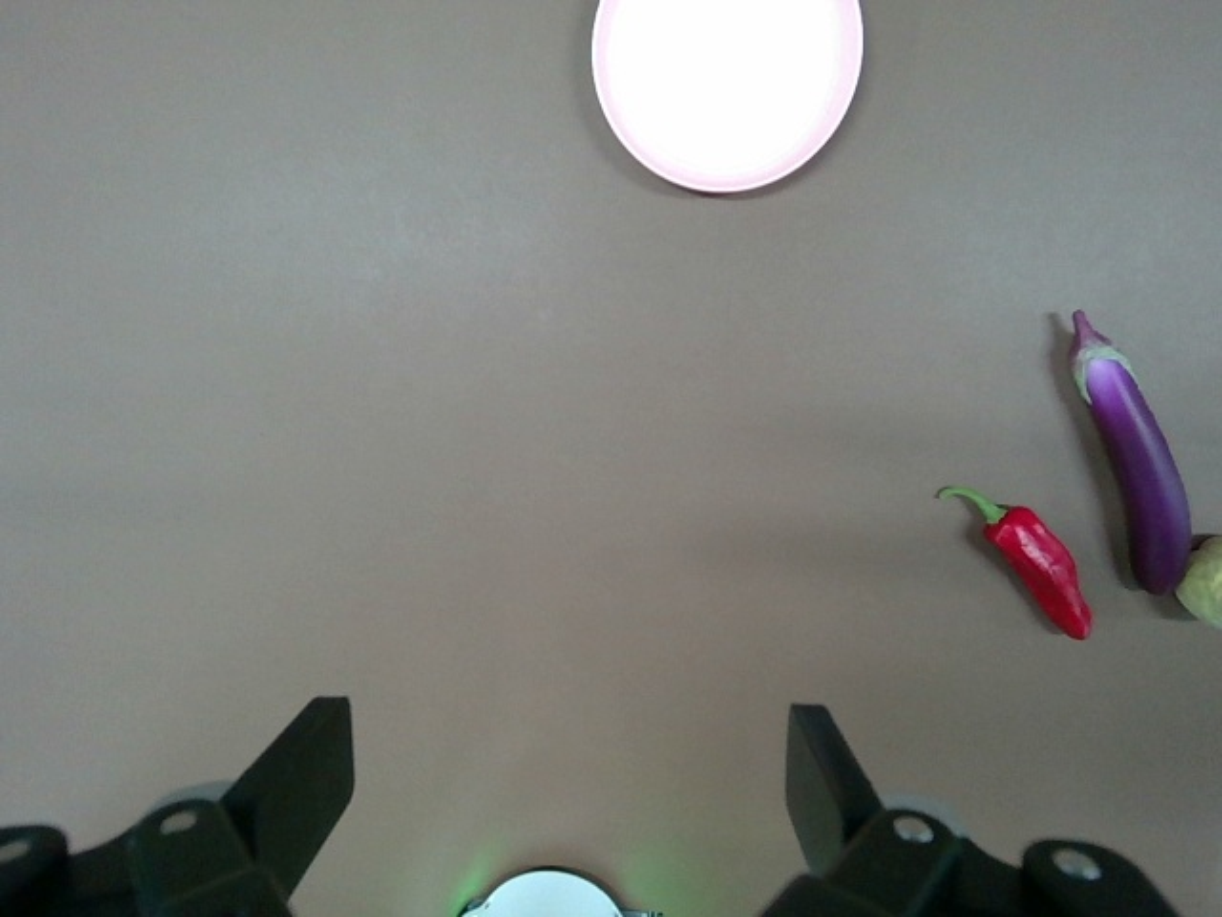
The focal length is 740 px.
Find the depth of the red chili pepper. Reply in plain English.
Depth: 23.7 inches.

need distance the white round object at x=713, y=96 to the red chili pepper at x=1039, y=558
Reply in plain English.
Roughly 17.7 inches in a straight line.

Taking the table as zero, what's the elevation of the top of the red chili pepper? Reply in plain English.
It reaches 1.3 inches.

